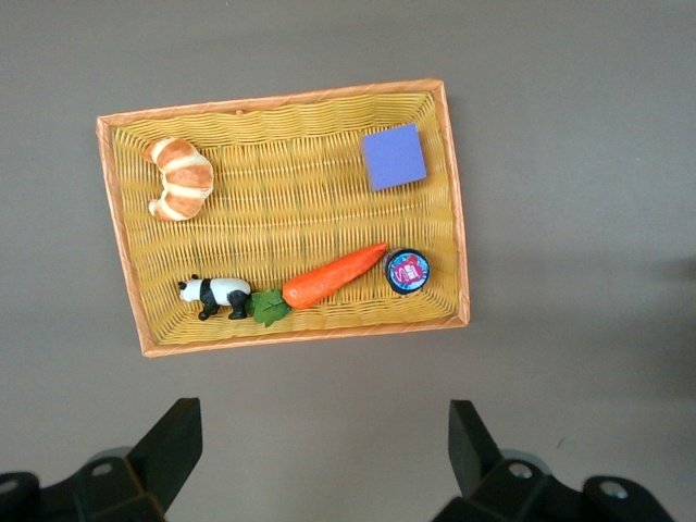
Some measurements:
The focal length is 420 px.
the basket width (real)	28 centimetres
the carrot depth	52 centimetres
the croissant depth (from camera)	49 centimetres
